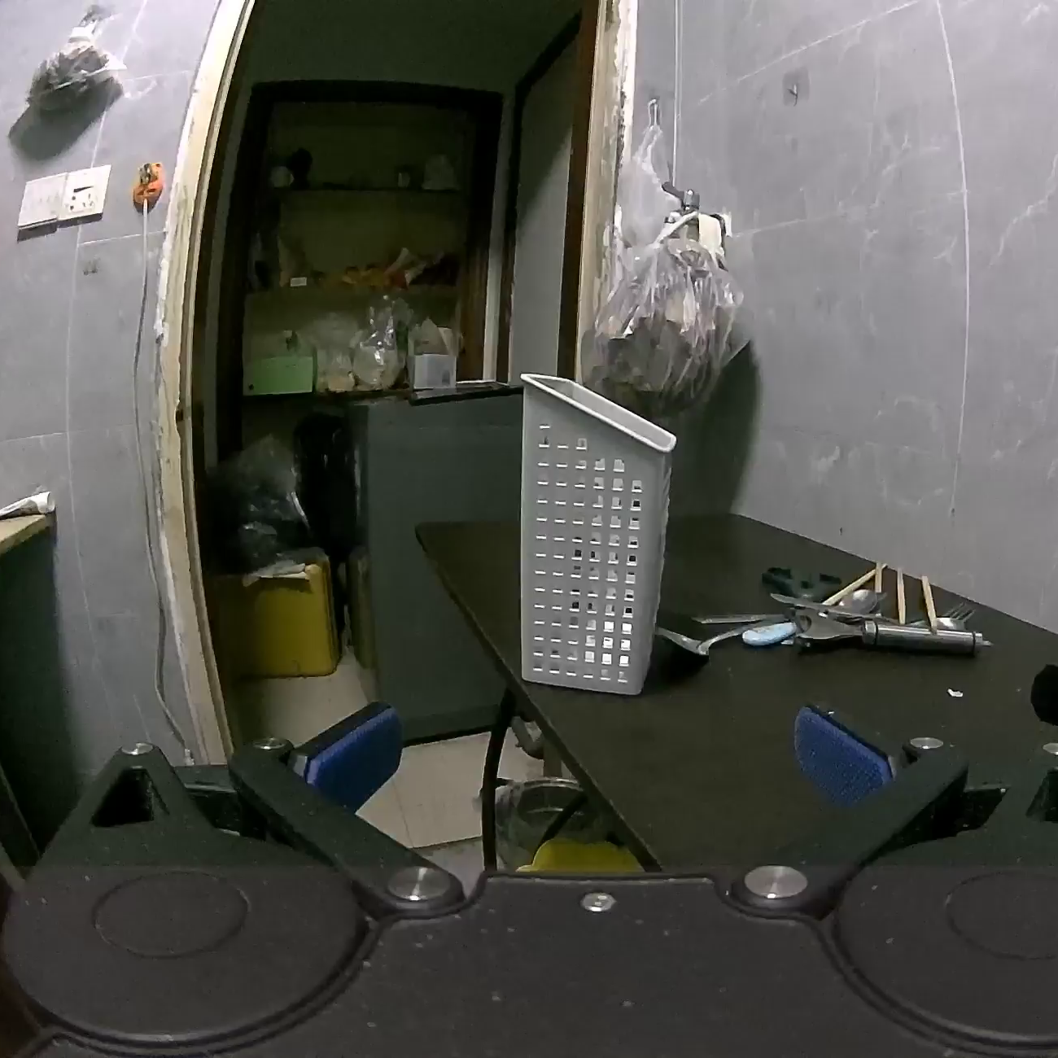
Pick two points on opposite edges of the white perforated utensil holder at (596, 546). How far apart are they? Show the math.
Real size ≈ 7.9 cm
Edge pixels: (520, 533), (665, 534)
Apparent size = √((665 - 520)² + (534 - 533)²) = 145 px
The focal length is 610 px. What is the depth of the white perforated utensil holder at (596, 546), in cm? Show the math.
Distance from the camera = focal length · real size / apparent size = 610 · 7.9 / 145 = 33.2 cm
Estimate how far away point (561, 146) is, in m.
1.459
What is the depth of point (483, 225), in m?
1.903
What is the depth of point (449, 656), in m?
1.436
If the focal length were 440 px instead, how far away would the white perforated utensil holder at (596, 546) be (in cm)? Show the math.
Distance from the camera = focal length · real size / apparent size = 440 · 7.9 / 145 = 24.0 cm
